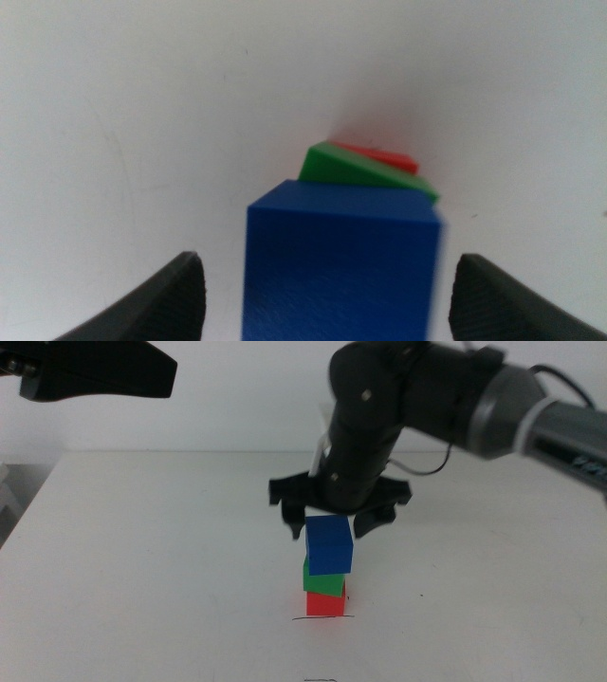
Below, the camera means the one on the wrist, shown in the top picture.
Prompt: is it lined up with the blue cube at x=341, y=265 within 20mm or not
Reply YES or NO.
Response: YES.

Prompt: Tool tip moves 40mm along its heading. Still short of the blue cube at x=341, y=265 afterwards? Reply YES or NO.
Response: NO.

